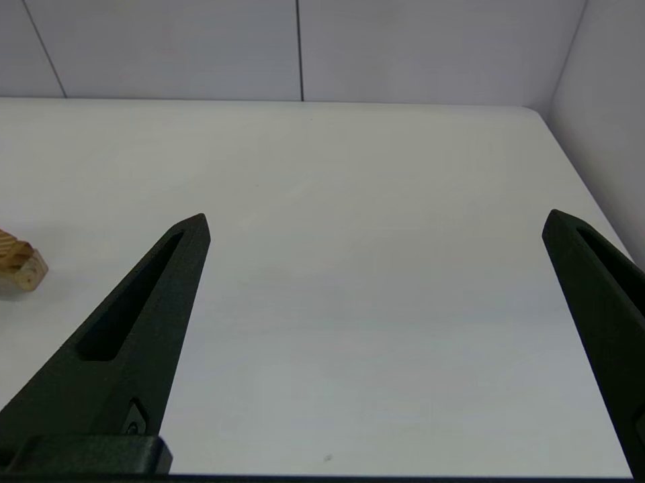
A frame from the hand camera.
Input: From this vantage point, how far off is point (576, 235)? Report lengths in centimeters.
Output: 10.7 cm
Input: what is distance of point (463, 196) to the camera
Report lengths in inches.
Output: 21.6 in
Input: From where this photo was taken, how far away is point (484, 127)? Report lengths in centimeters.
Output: 69.3 cm
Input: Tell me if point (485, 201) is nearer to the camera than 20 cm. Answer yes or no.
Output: no
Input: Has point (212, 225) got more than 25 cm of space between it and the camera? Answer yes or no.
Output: yes
